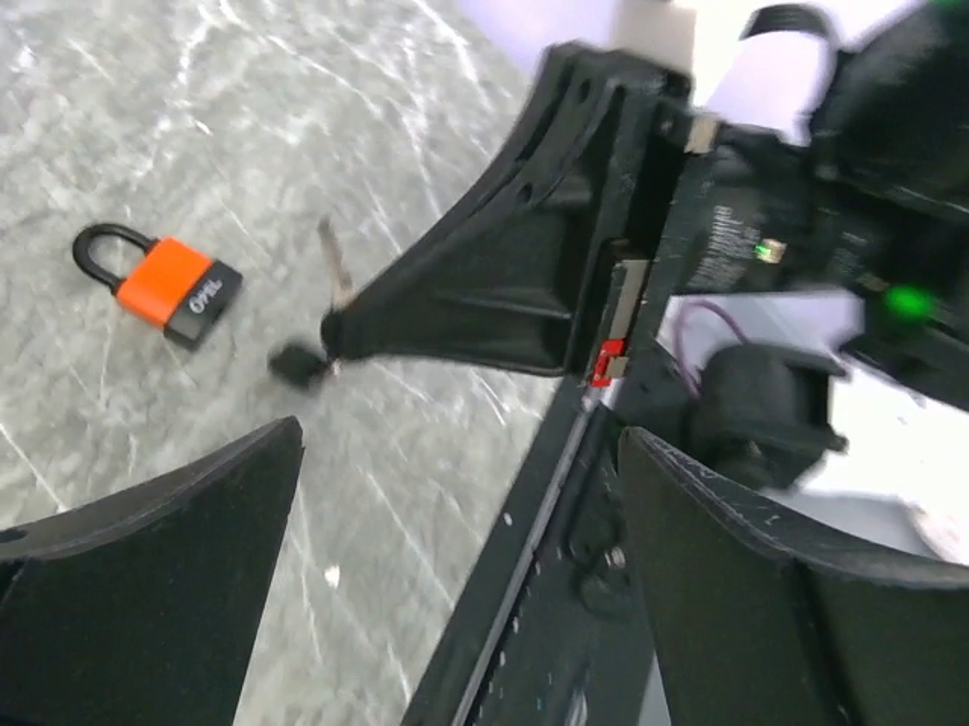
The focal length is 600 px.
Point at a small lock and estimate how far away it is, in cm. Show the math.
Pixel: (179, 291)
Edges: (86, 227), (218, 315)
Size in pixels = √((218 − 86)² + (315 − 227)²) = 159 px
Real size ≈ 7.6 cm
Depth = focal length × real size ÷ size in pixels = 600 × 7.6 ÷ 159 = 28.7 cm
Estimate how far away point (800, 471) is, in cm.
32.9
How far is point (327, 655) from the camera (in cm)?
29.8
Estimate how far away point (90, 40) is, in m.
0.319
